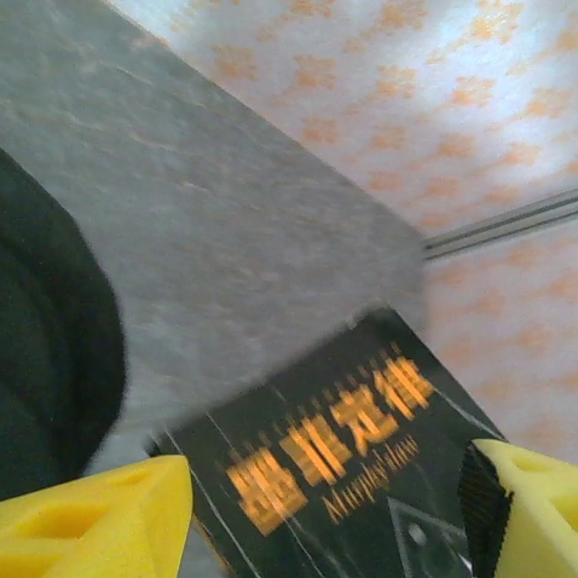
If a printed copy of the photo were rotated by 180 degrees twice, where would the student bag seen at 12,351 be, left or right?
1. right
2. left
2. left
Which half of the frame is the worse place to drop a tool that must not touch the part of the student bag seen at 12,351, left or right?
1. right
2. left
2. left
